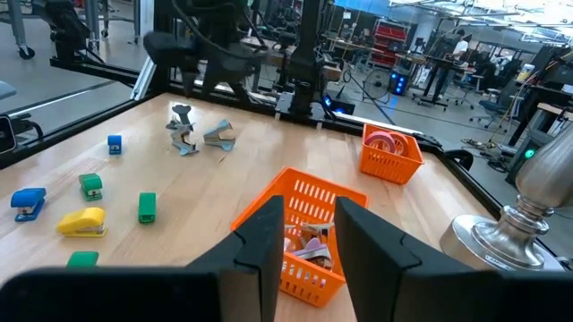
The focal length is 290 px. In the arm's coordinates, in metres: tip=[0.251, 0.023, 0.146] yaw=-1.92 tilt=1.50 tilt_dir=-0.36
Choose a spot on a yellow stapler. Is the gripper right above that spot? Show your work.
Yellow stapler: pixel (81, 224)
Going straight down, the gripper lands: below the image
Gap right in the image ≈ -0.179 m
Gap up in the image ≈ 0.130 m
Image right, in the arm's axes = (cos(yaw), sin(yaw)) = (cos(-1.92), sin(-1.92)) = (-0.342, -0.940)
Image up, in the arm's axes = (-sin(yaw), cos(yaw)) = (0.940, -0.342)
Move = gap right × image right + gap up × image up = -0.179 × (-0.342, -0.940) + 0.130 × (0.940, -0.342) = (0.183, 0.124) m
New position = tip + move = (0.251, 0.023) + (0.183, 0.124) = (0.434, 0.147) m
Distance to move = √(0.183² + 0.124²) = 0.221 m
Lined up (within 0.02 m)? 0.221 ≥ 0.02, so no
